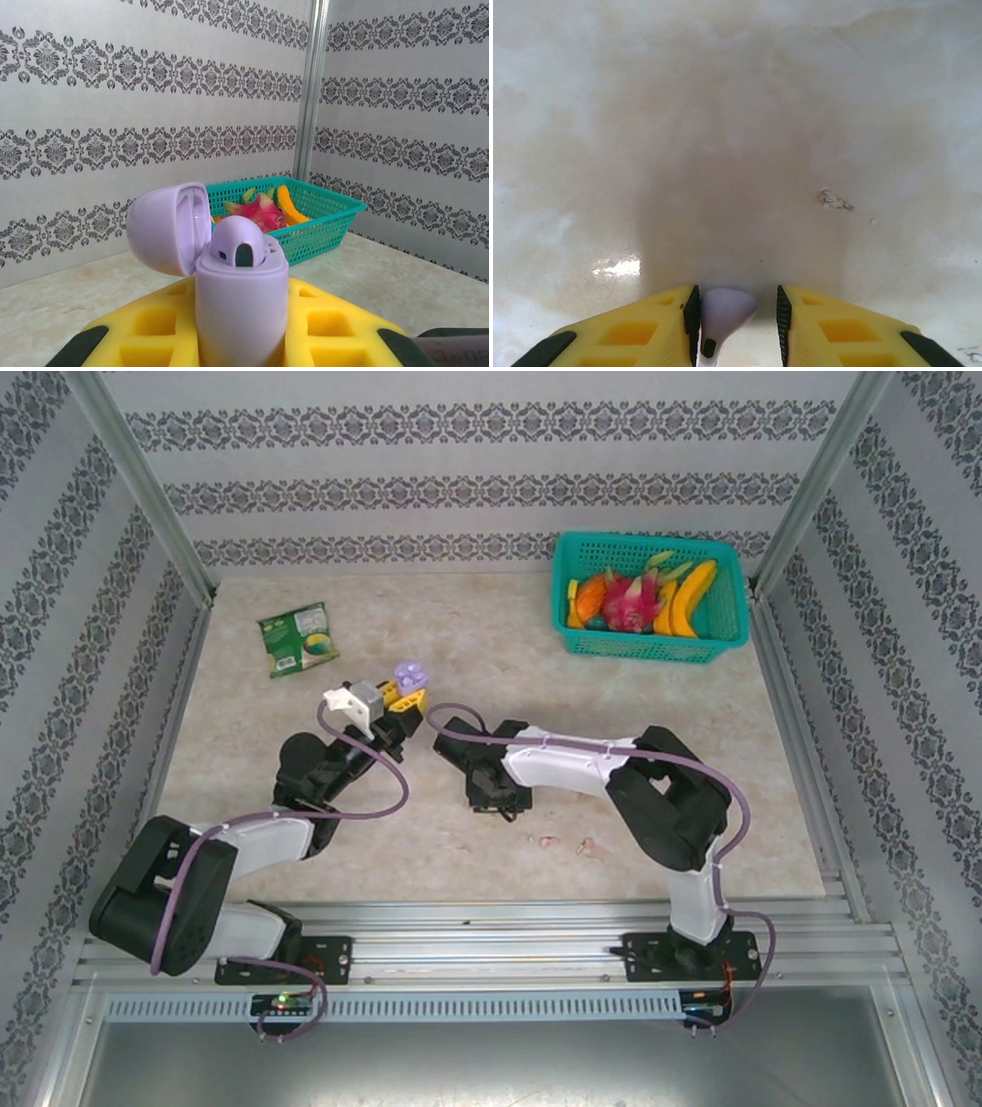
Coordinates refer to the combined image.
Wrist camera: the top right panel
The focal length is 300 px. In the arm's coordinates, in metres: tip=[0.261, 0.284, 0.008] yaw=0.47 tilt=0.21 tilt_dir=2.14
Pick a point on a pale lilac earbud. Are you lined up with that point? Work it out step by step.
Pale lilac earbud: at (726, 306)
Spot straight below the gripper: (739, 300)
Error right in the picture ≈ -0.004 m
Error up in the picture ≈ 0.001 m
Picture right, in the arm's axes = (cos(yaw), sin(yaw)) = (cos(0.47), sin(0.47)) = (0.892, 0.453)
Picture up, in the arm's axes = (-sin(yaw), cos(yaw)) = (-0.453, 0.892)
Move = error right × picture right + error up × picture up = -0.004 × (0.892, 0.453) + 0.001 × (-0.453, 0.892) = (-0.004, -0.001) m
Goal = tip + move = (0.261, 0.284) + (-0.004, -0.001) = (0.257, 0.283) m
Distance to move = √((-0.004)² + (-0.001)²) = 0.004 m
Lined up (within 0.02 m)? 0.004 < 0.02, so yes
